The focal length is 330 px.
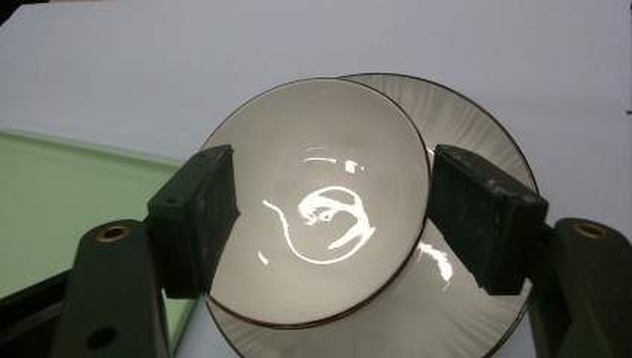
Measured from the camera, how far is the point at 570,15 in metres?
0.221

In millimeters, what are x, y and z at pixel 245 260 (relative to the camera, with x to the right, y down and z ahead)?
(-34, 39, 156)

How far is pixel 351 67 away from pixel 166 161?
0.163m

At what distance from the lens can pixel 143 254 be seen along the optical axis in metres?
0.062

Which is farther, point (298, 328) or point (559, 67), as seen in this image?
point (559, 67)

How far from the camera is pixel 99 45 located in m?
0.406

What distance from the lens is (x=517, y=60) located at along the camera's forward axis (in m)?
0.218

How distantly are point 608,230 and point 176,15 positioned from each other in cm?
43.3

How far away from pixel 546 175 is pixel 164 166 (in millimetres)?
261

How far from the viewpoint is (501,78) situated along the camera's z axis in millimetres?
216

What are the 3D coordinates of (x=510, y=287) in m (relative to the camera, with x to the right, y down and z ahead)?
(0.047, 0.026, 0.078)

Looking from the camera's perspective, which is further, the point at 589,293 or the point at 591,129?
the point at 591,129

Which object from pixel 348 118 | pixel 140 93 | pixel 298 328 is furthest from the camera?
pixel 140 93

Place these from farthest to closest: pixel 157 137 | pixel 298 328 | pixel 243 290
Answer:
pixel 157 137 > pixel 243 290 > pixel 298 328

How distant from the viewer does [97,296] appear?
0.173 ft

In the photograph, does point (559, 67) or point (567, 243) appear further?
point (559, 67)

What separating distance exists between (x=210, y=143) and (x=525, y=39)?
0.222 m

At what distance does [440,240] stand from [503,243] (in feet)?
0.337

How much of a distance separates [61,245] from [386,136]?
0.271m

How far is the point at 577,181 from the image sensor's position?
0.574ft

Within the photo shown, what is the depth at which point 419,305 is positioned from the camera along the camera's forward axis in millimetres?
162

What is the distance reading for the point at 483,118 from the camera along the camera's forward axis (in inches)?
6.84

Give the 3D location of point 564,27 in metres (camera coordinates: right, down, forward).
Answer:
(0.169, -0.103, 0.219)
